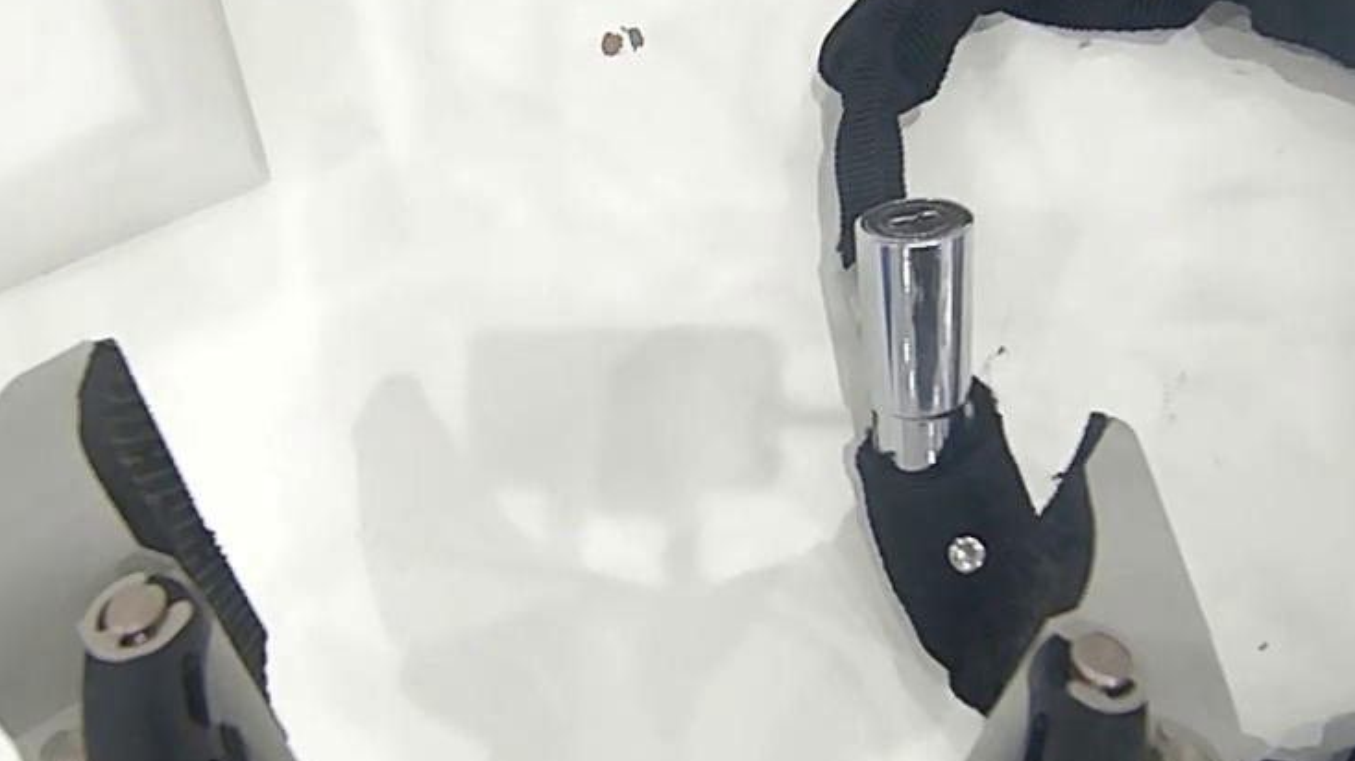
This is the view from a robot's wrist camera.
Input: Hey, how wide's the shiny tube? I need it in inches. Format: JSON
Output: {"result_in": 0.7}
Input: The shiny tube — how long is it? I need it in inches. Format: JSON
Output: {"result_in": 1.9}
